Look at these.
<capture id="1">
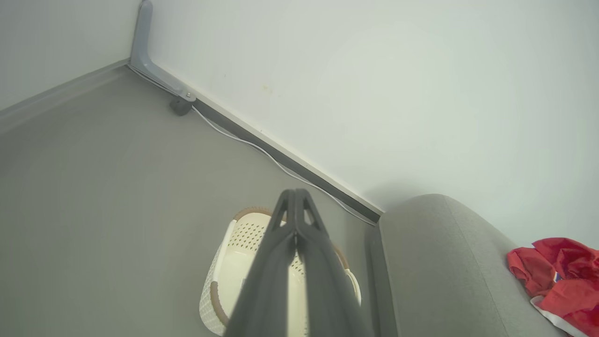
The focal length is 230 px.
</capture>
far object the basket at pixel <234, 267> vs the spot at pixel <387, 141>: The spot at pixel <387, 141>.
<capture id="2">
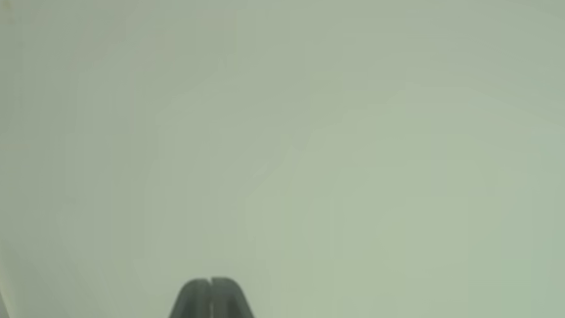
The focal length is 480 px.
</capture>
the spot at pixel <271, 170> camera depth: 70.4 cm.
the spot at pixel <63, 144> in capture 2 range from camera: 67.9 cm.
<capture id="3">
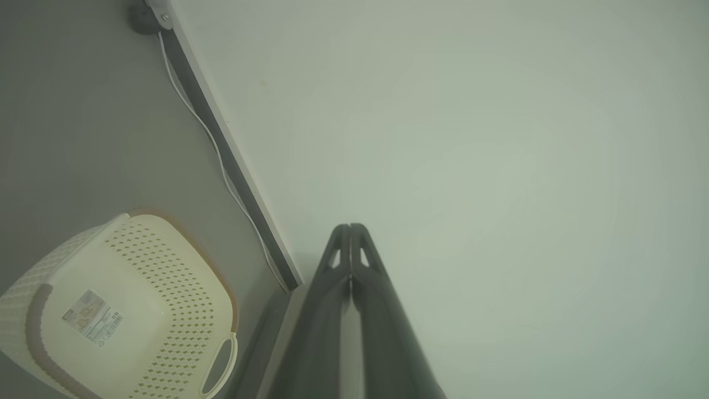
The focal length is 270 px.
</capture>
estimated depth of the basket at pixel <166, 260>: 45.2 cm.
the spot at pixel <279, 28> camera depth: 58.4 cm.
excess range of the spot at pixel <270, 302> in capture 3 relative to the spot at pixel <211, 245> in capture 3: 19.6 cm.
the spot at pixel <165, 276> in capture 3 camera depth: 47.0 cm.
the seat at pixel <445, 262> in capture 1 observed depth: 52.8 cm.
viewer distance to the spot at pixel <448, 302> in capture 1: 47.2 cm.
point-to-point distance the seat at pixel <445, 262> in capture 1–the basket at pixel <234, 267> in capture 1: 48.7 cm.
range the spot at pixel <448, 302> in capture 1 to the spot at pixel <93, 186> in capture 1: 77.9 cm.
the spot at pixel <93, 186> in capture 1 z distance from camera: 46.1 cm.
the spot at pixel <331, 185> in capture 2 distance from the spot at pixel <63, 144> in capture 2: 39.9 cm.
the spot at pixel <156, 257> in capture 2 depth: 75.2 cm.
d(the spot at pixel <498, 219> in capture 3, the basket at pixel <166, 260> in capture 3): 77.1 cm.
